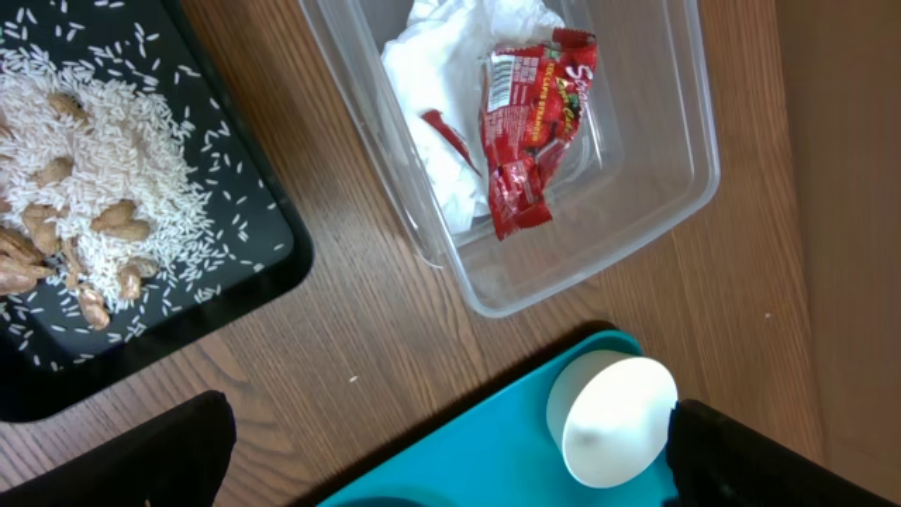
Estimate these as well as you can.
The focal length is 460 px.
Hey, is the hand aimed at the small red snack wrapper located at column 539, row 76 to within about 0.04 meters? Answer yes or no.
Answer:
no
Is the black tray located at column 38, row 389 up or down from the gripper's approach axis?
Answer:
down
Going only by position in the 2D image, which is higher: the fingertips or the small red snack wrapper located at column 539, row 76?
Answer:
the small red snack wrapper located at column 539, row 76
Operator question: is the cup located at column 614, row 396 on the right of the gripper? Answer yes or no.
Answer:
yes
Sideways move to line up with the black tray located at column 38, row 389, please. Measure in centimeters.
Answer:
left 24.3 centimeters
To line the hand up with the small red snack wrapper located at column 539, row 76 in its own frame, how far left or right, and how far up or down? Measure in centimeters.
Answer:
right 5.1 centimeters and up 4.9 centimeters
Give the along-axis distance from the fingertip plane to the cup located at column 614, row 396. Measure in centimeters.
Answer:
21.9 centimeters
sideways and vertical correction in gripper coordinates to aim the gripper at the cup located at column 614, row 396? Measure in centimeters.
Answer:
right 13.5 centimeters and down 20.0 centimeters
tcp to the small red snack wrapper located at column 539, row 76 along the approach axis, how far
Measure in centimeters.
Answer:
21.6 centimeters
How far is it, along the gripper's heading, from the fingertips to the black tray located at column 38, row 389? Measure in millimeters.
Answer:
133 millimeters
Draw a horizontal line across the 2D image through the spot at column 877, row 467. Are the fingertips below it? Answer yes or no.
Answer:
no
